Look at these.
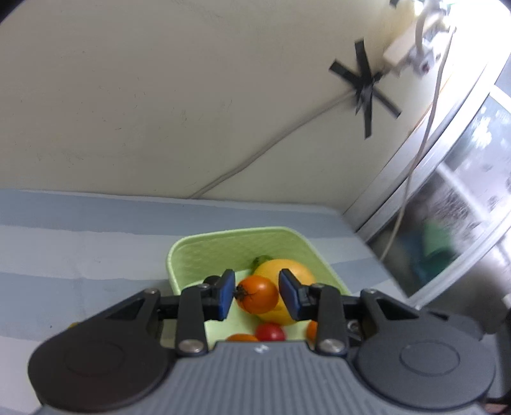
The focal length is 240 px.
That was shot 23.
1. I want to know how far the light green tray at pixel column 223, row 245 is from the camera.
Around 23.0 centimeters.
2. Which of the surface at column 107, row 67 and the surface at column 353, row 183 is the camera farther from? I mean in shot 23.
The surface at column 353, row 183 is further.
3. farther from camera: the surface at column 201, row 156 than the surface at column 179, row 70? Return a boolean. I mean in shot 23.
true
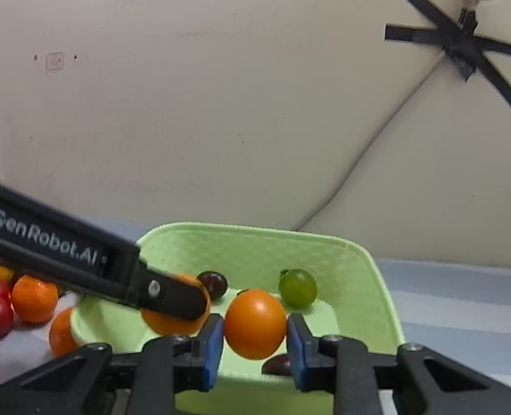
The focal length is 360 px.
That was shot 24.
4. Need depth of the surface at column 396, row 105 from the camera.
Roughly 33.1 centimeters from the viewpoint.
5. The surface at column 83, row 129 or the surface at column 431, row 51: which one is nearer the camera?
Looks like the surface at column 431, row 51.
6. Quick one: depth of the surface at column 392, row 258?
Approximately 37.3 centimeters.
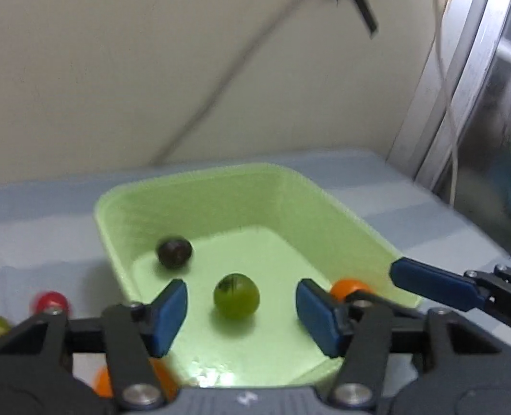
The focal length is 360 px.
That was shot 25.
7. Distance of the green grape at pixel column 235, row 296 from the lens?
Roughly 21.6 centimeters.
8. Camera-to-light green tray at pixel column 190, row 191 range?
Looks like 26.2 centimeters.
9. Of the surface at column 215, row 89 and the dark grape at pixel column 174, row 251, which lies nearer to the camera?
The dark grape at pixel column 174, row 251, it seems.
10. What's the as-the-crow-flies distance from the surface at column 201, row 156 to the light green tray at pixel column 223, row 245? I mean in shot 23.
Just about 13.1 centimeters.
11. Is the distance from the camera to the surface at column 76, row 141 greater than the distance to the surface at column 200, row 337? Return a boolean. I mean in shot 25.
true
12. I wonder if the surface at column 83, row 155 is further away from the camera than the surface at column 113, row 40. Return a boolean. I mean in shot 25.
true
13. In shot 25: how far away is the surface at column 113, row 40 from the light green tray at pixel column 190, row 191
Estimated: 16.0 centimeters.
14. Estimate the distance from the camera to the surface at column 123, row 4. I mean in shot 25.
Looks like 26.3 centimeters.
